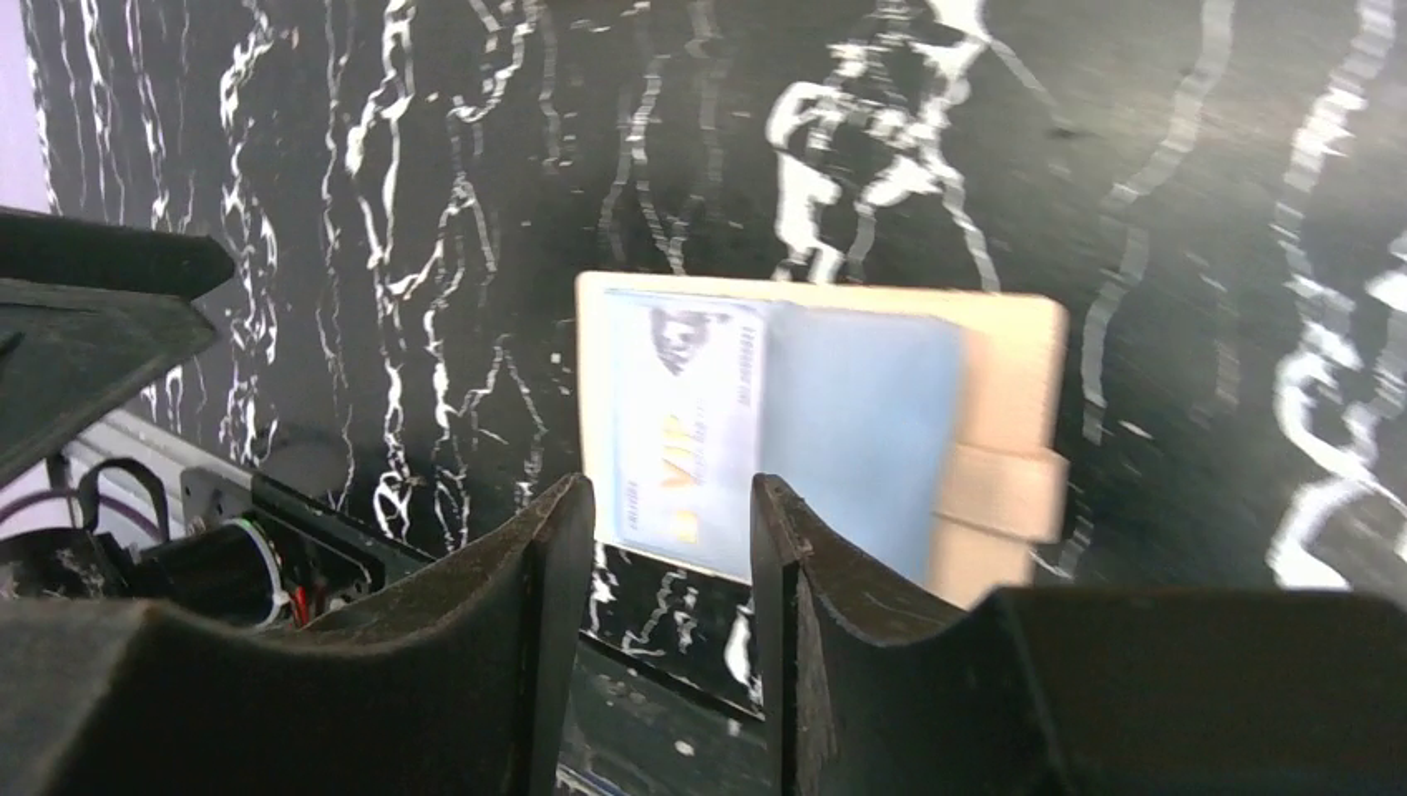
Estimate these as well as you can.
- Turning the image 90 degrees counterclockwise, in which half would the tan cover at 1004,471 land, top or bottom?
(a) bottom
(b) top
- b
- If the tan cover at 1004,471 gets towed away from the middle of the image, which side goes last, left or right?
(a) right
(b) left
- b
